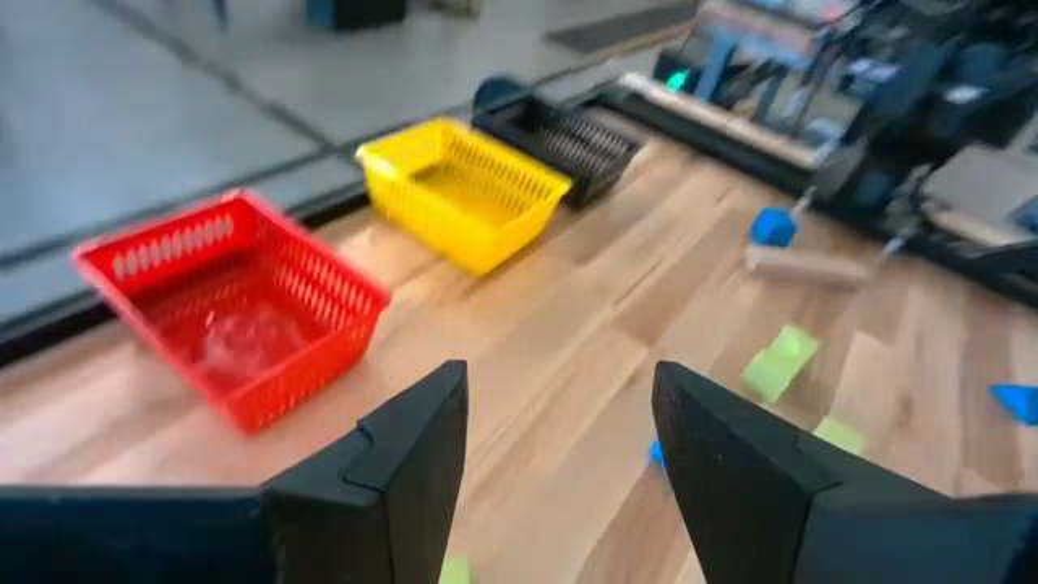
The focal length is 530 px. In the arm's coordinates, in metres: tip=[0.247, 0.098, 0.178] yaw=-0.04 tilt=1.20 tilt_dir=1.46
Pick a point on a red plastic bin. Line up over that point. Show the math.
Red plastic bin: at (235, 292)
Spot straight below the gripper: below the image
Offset right in the image ≈ -0.187 m
Offset up in the image ≈ 0.211 m
Image right, in the arm's axes = (cos(yaw), sin(yaw)) = (cos(-0.04), sin(-0.04)) = (0.999, -0.040)
Image up, in the arm's axes = (-sin(yaw), cos(yaw)) = (0.040, 0.999)
Move = offset right × image right + offset up × image up = -0.187 × (0.999, -0.040) + 0.211 × (0.040, 0.999) = (-0.178, 0.218) m
New position = tip + move = (0.247, 0.098) + (-0.178, 0.218) = (0.069, 0.316) m
Length of the move = √((-0.178)² + 0.218²) = 0.281 m
Lined up before the move (within 0.02 m)? 0.281 ≥ 0.02, so no
